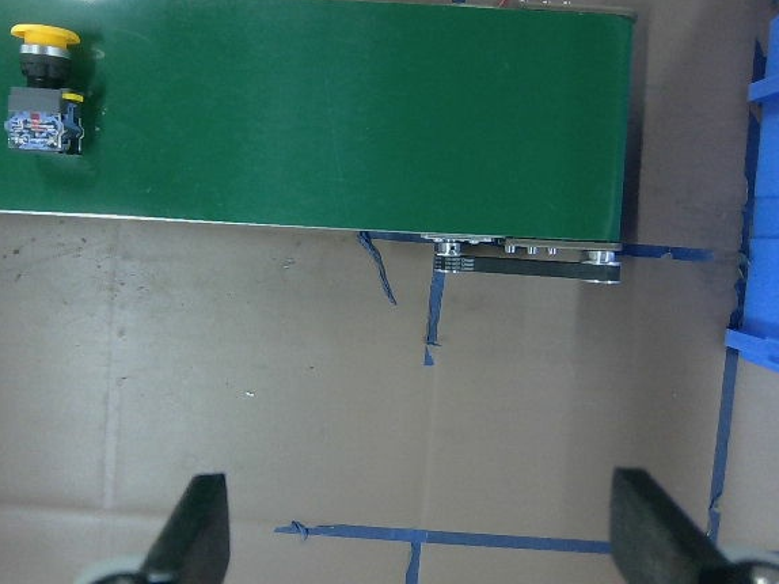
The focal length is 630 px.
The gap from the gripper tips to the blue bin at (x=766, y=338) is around 40 cm.
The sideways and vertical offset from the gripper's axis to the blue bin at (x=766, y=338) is 27 cm to the right and 3 cm down.
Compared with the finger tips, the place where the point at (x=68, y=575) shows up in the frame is lower.
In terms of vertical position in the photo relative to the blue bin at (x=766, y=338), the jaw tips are further down.
